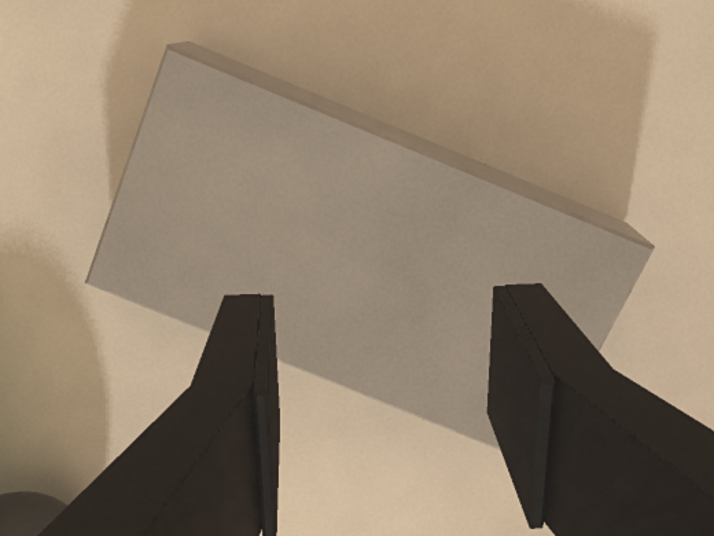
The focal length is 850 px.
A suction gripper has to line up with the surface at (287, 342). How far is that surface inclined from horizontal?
roughly 0°
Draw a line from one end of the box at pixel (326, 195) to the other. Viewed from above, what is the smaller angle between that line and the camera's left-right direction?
roughly 23°
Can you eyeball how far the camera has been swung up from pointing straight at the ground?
roughly 17°
